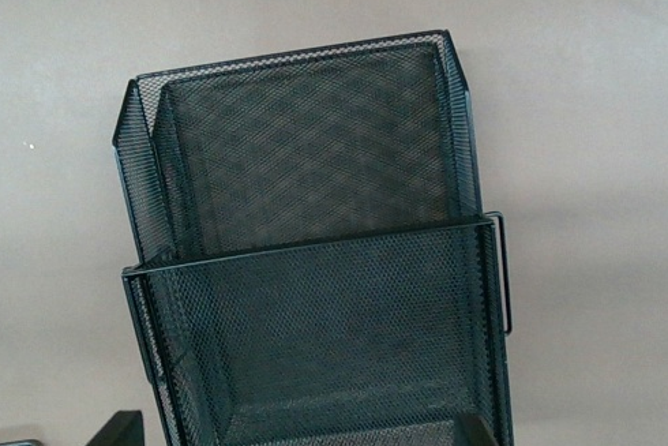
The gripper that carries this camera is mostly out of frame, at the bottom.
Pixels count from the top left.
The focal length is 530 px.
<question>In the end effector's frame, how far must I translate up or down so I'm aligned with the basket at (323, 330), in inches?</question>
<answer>down 2.8</answer>
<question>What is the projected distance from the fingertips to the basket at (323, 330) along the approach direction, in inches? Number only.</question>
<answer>13.4</answer>
